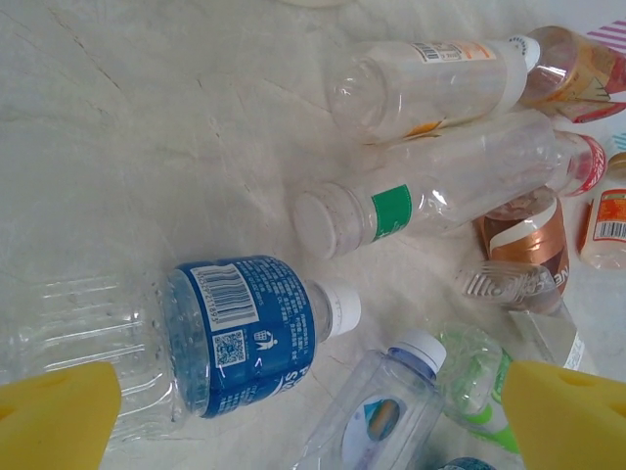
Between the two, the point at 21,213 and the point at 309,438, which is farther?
the point at 309,438

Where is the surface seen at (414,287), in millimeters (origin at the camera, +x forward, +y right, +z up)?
(291, 81, -39)

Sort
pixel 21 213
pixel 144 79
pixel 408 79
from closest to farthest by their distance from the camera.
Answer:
pixel 21 213 < pixel 144 79 < pixel 408 79

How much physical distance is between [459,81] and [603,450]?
0.227 meters

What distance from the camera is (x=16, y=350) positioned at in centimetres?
15.4

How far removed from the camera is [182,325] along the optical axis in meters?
0.150

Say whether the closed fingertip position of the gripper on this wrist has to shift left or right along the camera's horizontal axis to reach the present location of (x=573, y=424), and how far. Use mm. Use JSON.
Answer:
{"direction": "right", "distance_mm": 48}

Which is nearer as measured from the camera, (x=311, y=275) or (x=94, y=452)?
(x=94, y=452)

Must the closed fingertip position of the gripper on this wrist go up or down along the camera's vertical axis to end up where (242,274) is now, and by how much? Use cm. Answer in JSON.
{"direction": "up", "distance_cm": 1.9}

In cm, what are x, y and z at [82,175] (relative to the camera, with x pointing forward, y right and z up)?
(16.9, -10.0, 2.7)

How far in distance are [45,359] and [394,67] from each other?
0.729ft

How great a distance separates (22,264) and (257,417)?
14.0 cm

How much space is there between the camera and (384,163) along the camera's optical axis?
0.766 ft

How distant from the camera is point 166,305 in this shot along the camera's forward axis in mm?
160

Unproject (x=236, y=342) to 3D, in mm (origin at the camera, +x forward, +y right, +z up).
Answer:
(145, -27, -40)

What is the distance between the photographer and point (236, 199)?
0.691ft

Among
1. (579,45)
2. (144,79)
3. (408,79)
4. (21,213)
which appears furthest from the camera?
(579,45)

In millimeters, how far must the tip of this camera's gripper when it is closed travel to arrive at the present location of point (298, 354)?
65

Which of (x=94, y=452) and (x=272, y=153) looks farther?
(x=272, y=153)

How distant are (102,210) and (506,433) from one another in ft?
0.945

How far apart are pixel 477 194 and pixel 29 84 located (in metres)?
0.244

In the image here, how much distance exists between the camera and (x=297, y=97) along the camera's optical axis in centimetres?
23.5

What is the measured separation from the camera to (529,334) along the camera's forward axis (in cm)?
28.3

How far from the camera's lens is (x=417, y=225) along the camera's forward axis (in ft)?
0.761

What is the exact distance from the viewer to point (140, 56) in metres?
0.184

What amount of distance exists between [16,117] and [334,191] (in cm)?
14.4

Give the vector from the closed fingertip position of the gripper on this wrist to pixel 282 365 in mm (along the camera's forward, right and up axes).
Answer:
(60, -11, -16)
